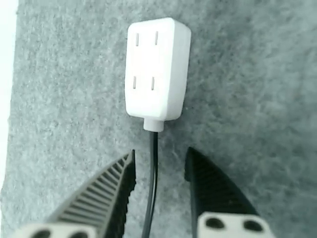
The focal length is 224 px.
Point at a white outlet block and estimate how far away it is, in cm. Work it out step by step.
Position in the image: (157, 70)
Opposite edges: (152, 131), (160, 18)
Apparent span = sqrt((160 - 152)^2 + (131 - 18)^2) = 113 px
Real span: about 6.0 cm
Distance = focal length * real span / apparent span = 224 * 6.0 / 113 = 11.9 cm
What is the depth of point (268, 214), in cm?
10.9
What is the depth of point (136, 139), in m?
0.162
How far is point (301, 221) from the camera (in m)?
0.102
